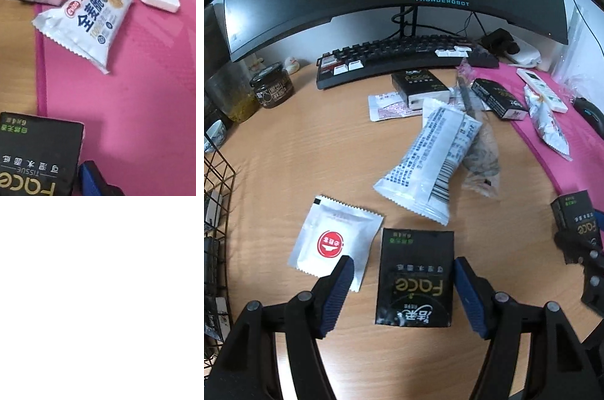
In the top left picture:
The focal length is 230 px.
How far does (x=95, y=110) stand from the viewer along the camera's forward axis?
0.153 m

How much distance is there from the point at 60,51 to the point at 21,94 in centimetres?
4.6

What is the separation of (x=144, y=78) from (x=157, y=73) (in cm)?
1.6

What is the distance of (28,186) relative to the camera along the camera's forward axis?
9.9cm

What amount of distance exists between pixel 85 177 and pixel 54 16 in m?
0.099

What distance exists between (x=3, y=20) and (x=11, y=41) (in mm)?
26

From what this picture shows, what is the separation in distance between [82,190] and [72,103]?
2.30 inches

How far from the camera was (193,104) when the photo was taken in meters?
0.185

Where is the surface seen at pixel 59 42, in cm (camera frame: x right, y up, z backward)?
(-2.4, 3.6, -14.5)

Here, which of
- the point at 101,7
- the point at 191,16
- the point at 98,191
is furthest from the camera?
the point at 191,16

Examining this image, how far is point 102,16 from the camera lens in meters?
0.162

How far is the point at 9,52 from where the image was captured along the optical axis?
0.157 meters

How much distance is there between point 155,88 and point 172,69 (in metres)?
0.032

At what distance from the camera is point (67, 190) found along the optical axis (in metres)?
0.102

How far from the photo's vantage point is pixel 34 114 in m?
0.142

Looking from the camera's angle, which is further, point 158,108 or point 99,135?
point 158,108

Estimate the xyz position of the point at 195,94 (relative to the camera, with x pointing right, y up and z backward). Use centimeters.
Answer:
(8.9, 0.3, -19.1)

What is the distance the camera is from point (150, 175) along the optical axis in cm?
14.5

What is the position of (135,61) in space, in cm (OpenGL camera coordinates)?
(3.2, 2.9, -18.5)

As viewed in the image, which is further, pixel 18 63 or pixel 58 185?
pixel 18 63

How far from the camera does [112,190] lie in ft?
0.314

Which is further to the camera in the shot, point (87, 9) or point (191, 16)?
point (191, 16)

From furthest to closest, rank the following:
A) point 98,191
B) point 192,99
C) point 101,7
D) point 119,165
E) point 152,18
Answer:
point 152,18
point 192,99
point 101,7
point 119,165
point 98,191
